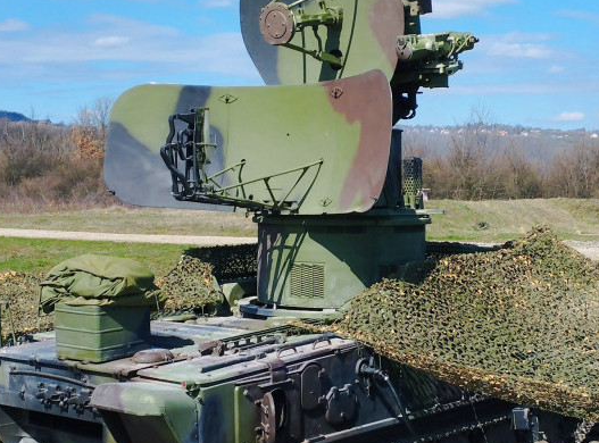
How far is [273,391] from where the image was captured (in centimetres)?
903

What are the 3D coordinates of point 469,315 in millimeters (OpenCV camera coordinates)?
(1795, 987, 10903)

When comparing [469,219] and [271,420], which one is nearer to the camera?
[271,420]

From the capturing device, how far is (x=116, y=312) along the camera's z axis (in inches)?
367

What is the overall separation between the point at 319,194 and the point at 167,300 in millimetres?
2392

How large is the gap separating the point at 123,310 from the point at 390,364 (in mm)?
2751

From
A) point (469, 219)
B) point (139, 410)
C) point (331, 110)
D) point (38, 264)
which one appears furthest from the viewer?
point (469, 219)

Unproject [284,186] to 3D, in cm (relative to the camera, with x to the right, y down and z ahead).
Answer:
(-16, -38, 1129)

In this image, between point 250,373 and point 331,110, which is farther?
point 331,110

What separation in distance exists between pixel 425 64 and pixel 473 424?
4.09 metres

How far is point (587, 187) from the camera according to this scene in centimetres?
5423

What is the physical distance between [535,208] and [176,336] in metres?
33.7

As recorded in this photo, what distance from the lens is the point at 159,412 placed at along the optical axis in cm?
827

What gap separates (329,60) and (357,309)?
3142mm

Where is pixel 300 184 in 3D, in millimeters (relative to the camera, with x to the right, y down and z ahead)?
(12, -398, 11164)

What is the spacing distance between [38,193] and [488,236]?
2671 cm

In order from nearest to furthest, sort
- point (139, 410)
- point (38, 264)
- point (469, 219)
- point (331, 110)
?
point (139, 410) → point (331, 110) → point (38, 264) → point (469, 219)

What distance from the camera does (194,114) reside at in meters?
10.9

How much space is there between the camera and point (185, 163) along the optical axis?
35.9 feet

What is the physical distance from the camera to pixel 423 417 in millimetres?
10934

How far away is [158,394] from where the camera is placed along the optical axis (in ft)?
27.3

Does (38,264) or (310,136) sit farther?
(38,264)

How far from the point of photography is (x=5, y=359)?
384 inches
